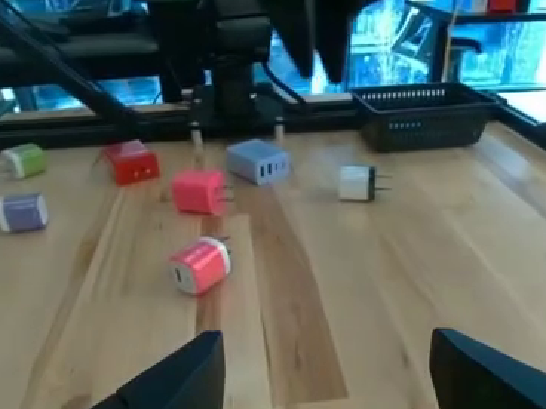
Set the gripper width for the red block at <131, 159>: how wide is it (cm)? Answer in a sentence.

The red block at <131, 159> is approximately 4.5 cm in width.

